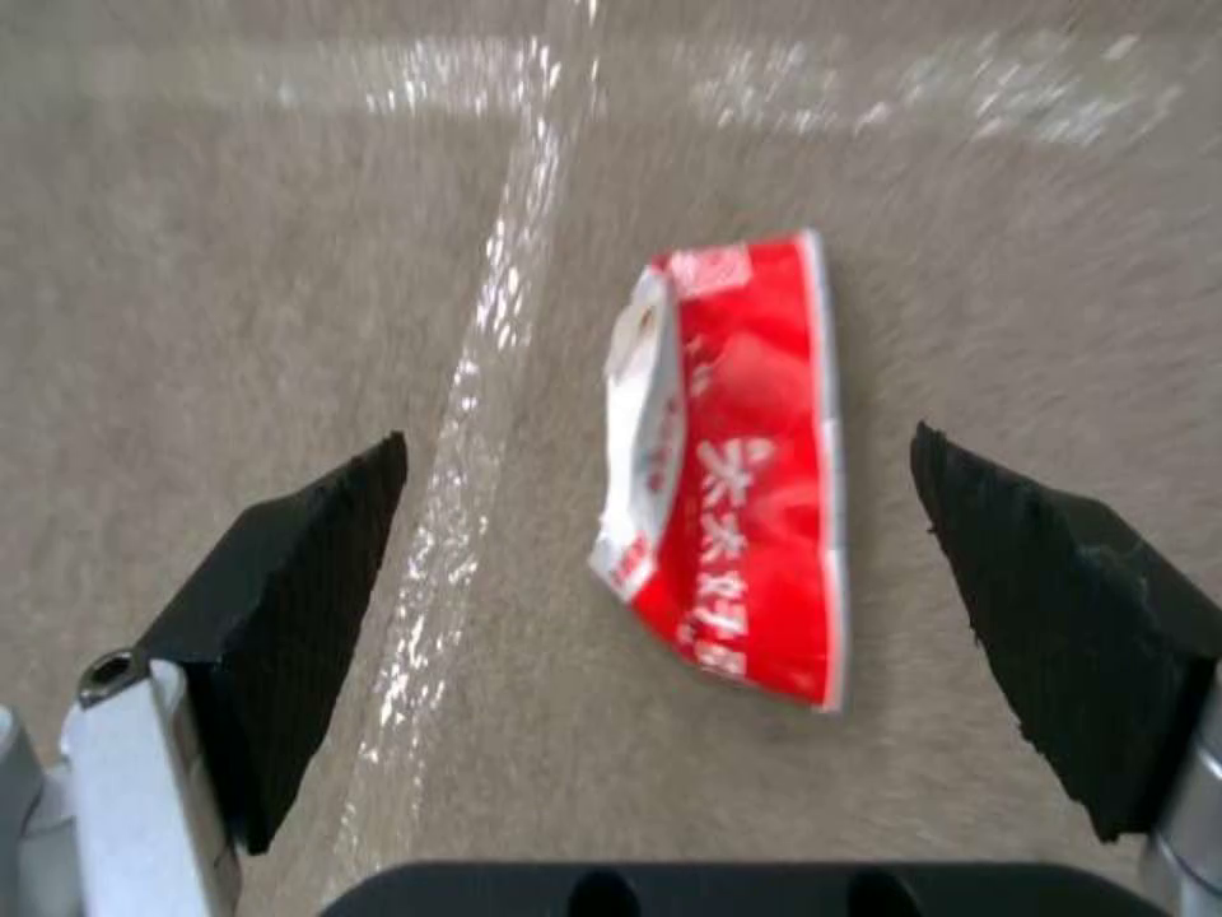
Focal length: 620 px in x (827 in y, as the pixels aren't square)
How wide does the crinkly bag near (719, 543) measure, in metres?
I'd estimate 0.097 m.
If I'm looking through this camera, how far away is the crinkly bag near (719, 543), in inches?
Roughly 10.2 in.
